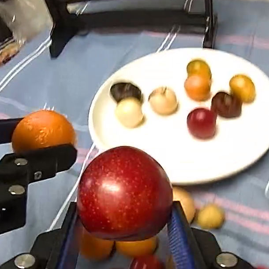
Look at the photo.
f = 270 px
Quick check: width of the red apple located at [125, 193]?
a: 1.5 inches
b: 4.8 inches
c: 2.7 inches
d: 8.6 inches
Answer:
a: 1.5 inches
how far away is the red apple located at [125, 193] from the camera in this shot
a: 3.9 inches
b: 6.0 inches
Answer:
a: 3.9 inches
